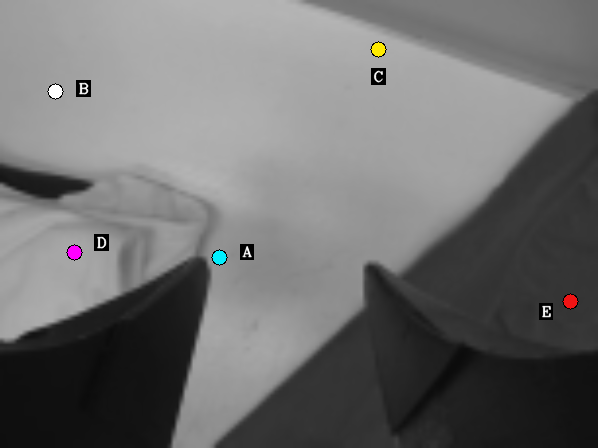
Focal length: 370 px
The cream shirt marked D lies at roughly 23 centimetres from the camera.
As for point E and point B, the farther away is point E.
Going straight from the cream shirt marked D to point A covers 12 centimetres.
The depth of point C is 33 centimetres.
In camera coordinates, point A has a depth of 33 centimetres.
